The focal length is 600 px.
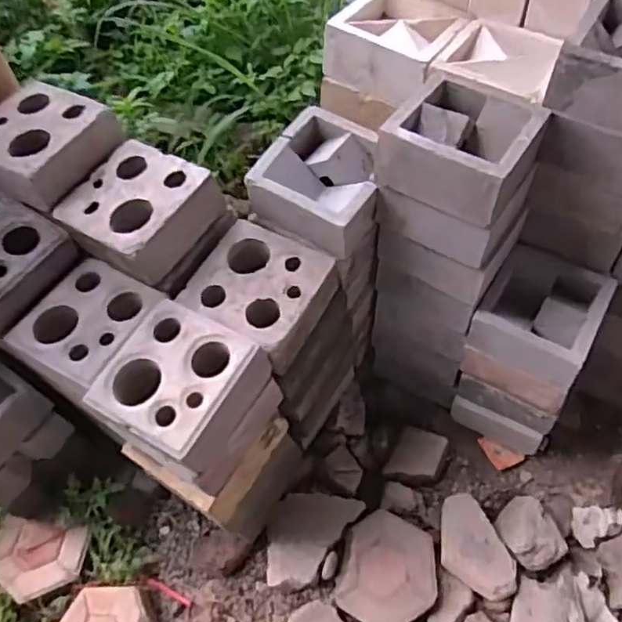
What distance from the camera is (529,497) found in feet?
4.105

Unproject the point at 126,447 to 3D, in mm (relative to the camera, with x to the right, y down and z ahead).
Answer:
(-314, 232, 1043)

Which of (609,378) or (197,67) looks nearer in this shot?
(609,378)

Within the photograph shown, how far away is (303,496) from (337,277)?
501mm

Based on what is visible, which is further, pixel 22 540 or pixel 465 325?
pixel 22 540

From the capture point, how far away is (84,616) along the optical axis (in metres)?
1.216

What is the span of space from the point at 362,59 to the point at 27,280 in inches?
27.18

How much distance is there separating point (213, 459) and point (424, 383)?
576mm

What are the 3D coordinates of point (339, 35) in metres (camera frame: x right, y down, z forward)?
(0.051, -0.486, 1.034)

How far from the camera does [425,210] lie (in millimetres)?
940

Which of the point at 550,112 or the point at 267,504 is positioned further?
the point at 267,504

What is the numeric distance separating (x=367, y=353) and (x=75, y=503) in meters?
0.701

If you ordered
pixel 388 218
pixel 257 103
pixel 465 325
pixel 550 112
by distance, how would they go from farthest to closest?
pixel 257 103 → pixel 465 325 → pixel 388 218 → pixel 550 112

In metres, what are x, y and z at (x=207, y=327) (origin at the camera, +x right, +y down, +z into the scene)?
(-0.162, 0.026, 0.945)

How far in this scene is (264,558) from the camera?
124.0 cm

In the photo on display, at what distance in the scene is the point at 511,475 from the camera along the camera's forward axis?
1.301m

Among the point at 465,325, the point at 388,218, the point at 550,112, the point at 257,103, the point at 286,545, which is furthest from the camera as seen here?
the point at 257,103

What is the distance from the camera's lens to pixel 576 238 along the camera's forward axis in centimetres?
105.5

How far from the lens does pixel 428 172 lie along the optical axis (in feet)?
2.887

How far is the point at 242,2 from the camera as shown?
5.858 feet

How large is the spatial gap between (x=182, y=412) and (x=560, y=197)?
71.5 centimetres

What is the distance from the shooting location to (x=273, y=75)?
168.2 cm

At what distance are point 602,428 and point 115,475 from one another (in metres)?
1.085
